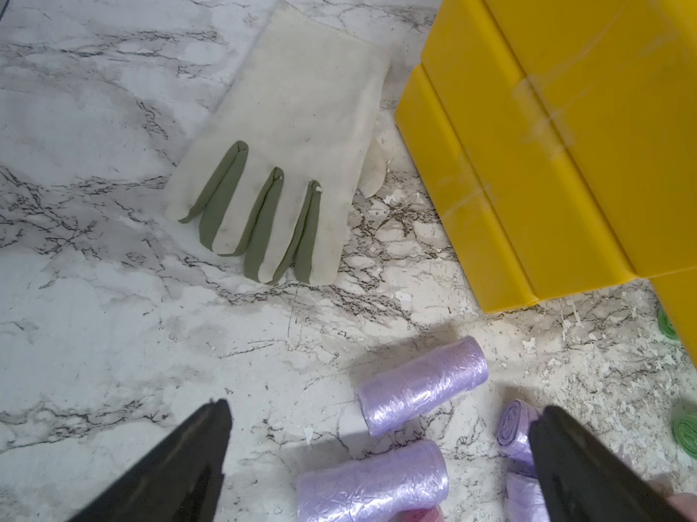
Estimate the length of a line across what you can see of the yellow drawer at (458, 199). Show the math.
Real size ≈ 19.8 cm
Edge pixels: (404, 90), (512, 309)
Apparent size = √((512 - 404)² + (309 - 90)²) = 244 px
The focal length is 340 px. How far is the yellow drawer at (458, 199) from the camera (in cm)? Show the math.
Distance = focal length × real size / apparent size = 340 × 19.8 / 244 = 27.6 cm
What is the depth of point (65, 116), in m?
0.273
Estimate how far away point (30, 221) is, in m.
0.245
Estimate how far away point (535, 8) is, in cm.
17.4
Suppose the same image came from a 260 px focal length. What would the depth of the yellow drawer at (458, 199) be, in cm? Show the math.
Distance = focal length × real size / apparent size = 260 × 19.8 / 244 = 21.1 cm
